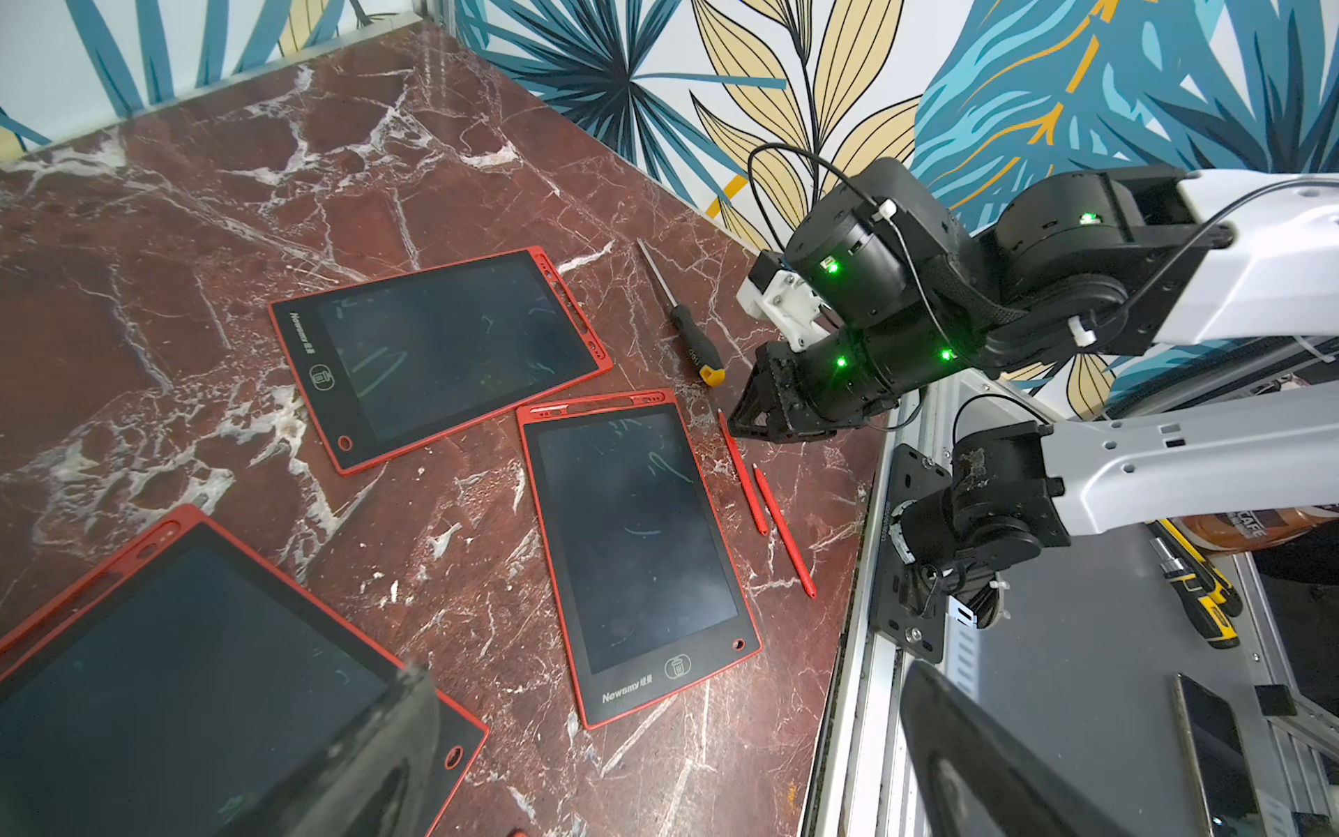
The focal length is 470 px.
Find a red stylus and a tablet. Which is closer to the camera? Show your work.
Red stylus: at (802, 570), depth: about 40.7 cm
Tablet: at (653, 608), depth: about 34.8 cm
Depths: 34.8 < 40.7
Closer to the camera: tablet
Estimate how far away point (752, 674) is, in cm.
35.5
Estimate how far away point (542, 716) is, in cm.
29.6
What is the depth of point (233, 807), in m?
0.232
